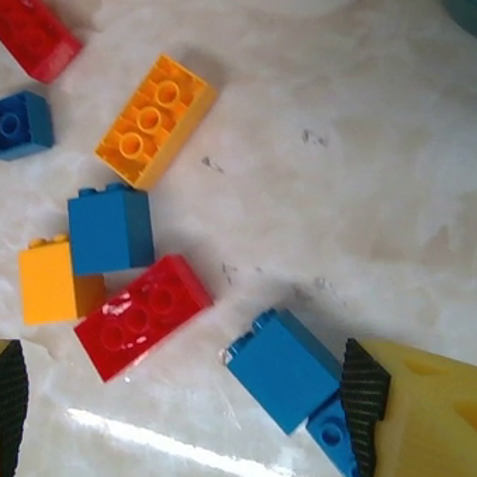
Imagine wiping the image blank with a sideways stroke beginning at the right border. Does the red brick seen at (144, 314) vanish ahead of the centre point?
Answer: No
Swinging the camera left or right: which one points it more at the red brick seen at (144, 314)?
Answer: Left
